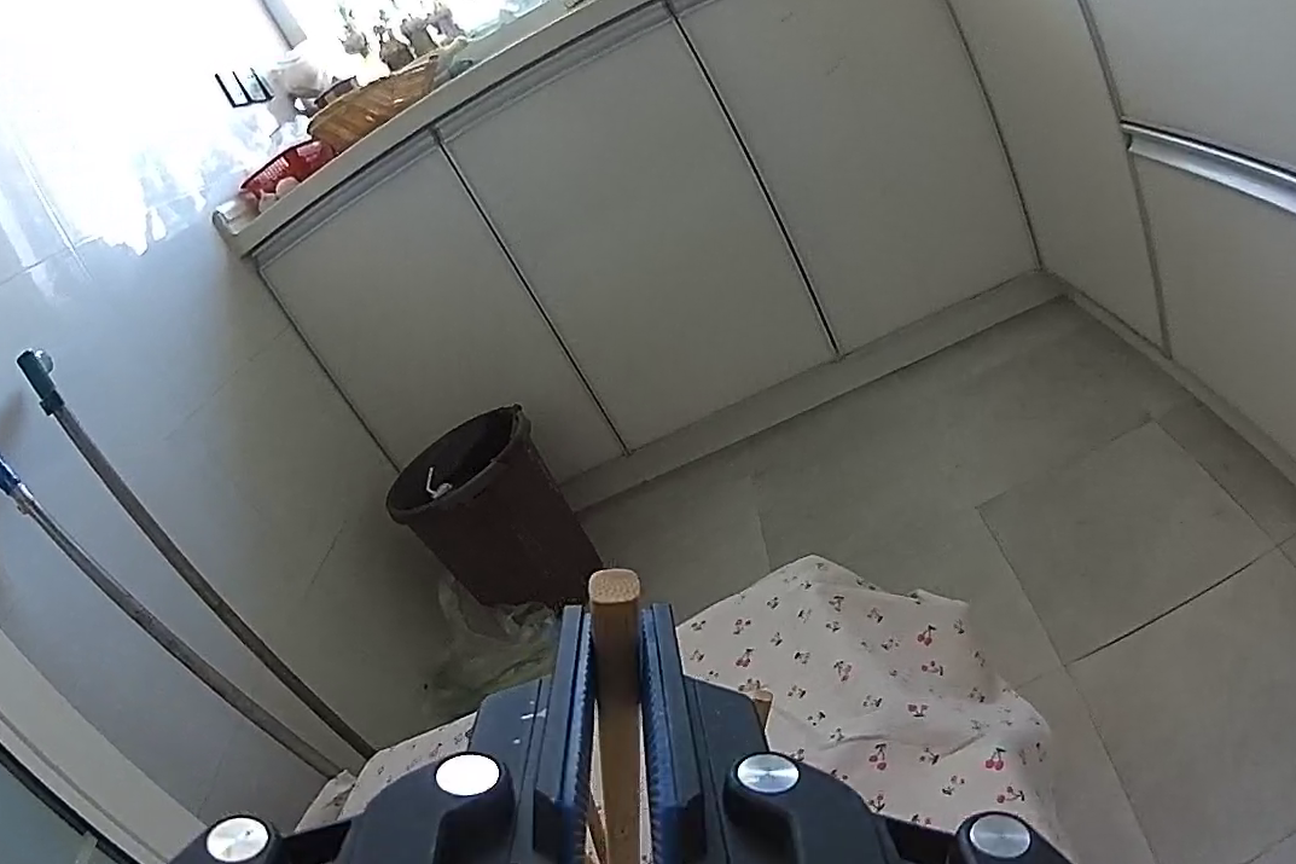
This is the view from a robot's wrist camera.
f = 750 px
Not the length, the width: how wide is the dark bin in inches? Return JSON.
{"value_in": 8.4}
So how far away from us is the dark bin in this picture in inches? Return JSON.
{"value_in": 41.6}
